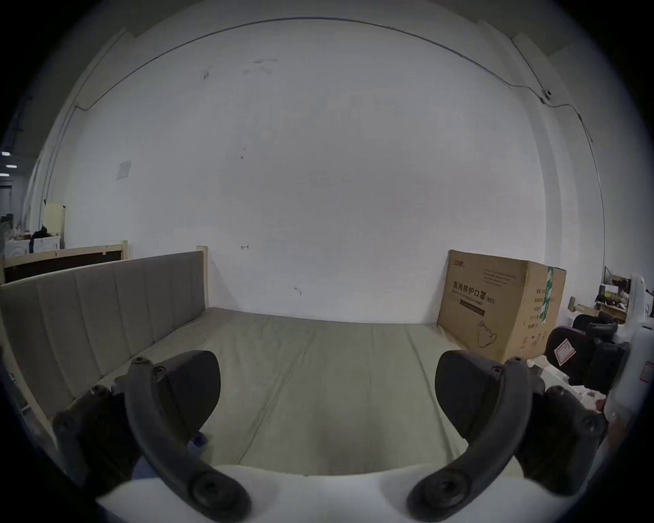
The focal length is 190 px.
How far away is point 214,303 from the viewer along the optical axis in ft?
3.642

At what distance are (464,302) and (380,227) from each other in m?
0.653

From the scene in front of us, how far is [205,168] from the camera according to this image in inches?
39.66

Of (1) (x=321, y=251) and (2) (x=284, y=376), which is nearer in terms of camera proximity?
(2) (x=284, y=376)

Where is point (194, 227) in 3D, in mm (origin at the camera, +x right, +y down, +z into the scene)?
(-860, -226, 1051)

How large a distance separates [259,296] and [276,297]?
4.38 inches

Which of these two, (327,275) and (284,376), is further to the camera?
(327,275)

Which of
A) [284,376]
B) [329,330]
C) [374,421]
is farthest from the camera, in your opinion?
[329,330]

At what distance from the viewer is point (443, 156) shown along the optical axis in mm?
1014

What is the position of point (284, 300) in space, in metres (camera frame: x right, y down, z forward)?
(-0.255, 0.225, 1.114)

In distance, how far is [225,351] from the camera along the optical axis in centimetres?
65.2

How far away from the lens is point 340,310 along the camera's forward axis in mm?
1125

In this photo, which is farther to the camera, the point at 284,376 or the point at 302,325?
the point at 302,325

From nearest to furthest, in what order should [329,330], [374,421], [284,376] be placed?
[374,421] < [284,376] < [329,330]

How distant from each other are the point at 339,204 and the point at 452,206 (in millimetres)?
743

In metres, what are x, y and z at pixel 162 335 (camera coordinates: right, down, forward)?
(-0.733, 0.327, 0.615)

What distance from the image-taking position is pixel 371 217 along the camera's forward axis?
1064 mm

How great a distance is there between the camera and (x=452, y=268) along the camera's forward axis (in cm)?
106.1

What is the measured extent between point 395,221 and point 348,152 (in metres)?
0.492

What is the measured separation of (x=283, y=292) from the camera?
1.109 metres

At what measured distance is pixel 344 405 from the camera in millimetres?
465

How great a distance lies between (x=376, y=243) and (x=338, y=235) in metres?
0.223

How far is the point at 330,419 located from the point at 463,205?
4.500ft
